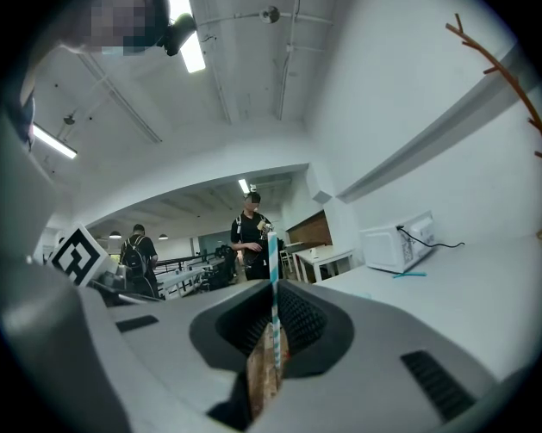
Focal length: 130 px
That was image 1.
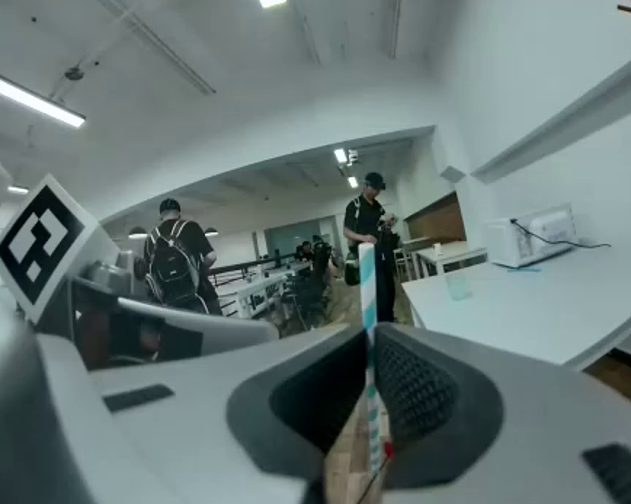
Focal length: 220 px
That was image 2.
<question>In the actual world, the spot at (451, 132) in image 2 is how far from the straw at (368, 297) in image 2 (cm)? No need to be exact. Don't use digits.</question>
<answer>Two hundred forty-four centimetres</answer>
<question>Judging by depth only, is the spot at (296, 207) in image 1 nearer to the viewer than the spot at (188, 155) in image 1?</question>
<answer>No</answer>
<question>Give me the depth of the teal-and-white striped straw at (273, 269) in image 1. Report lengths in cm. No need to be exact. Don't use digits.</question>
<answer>Ten centimetres</answer>
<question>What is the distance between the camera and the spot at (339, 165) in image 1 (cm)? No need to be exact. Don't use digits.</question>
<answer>One hundred forty-four centimetres</answer>
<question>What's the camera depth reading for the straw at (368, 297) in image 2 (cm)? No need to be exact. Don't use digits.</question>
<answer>Eleven centimetres</answer>
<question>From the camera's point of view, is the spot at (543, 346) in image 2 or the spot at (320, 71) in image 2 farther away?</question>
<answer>The spot at (320, 71) in image 2</answer>
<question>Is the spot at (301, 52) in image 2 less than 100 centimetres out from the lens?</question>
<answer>No</answer>
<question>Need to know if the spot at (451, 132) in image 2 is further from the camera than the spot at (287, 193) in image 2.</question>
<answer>No</answer>
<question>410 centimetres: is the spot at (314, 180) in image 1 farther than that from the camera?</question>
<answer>No</answer>
